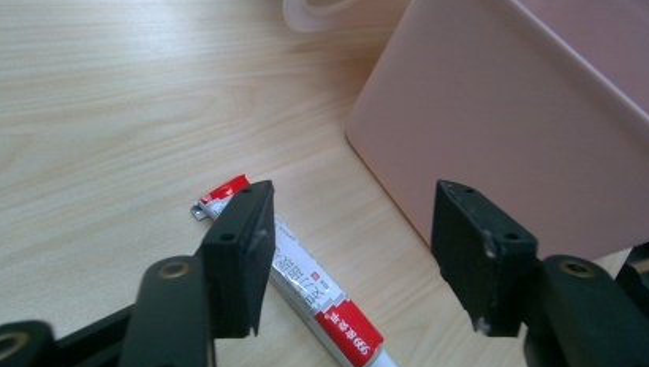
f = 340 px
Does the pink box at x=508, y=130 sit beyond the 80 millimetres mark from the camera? Yes.
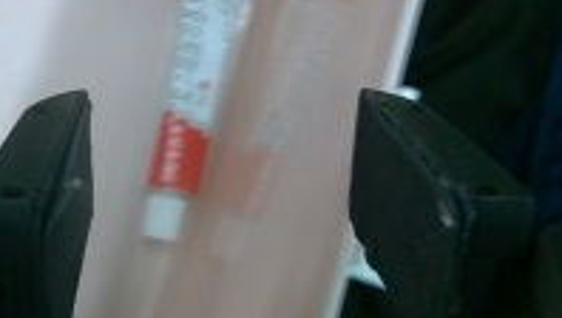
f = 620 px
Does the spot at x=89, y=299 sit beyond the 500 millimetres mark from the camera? No.
